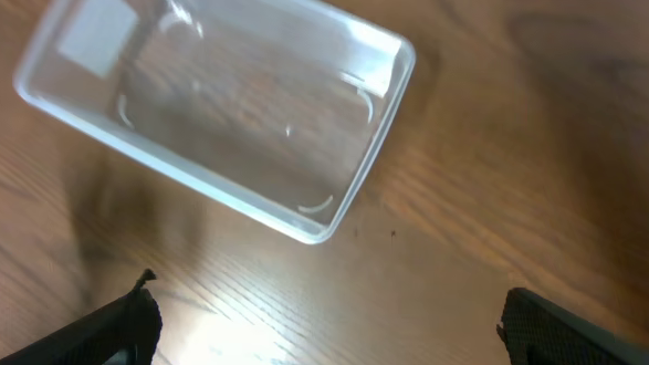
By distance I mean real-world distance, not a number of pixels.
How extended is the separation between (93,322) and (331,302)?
1.031ft

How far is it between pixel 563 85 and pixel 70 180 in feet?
1.82

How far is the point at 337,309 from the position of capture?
0.37 meters

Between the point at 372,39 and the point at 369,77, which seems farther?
the point at 369,77

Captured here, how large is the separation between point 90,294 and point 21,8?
0.36m

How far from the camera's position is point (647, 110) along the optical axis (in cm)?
36.6

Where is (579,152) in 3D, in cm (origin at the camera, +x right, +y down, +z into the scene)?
(26.5, -3.1, 36.7)

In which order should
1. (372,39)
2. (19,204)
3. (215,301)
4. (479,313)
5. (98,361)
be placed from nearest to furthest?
1. (98,361)
2. (372,39)
3. (479,313)
4. (215,301)
5. (19,204)

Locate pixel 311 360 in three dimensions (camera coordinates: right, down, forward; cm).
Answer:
(-1.3, 18.2, 36.4)

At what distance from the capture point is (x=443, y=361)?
0.35m

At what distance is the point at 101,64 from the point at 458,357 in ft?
1.57

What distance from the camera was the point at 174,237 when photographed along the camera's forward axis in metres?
0.39

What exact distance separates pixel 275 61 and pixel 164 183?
0.606ft

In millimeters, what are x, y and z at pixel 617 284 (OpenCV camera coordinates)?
(290, 101, 348)

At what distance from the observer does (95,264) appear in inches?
15.55

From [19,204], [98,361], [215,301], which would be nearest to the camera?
[98,361]

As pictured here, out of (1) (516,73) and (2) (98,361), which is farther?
(1) (516,73)

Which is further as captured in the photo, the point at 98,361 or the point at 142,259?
the point at 142,259

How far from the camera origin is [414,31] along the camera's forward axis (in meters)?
0.40

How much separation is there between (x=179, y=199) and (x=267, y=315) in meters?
0.16

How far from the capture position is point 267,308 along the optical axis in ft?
1.23

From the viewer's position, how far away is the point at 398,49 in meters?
0.29

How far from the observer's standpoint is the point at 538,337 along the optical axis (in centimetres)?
7.6
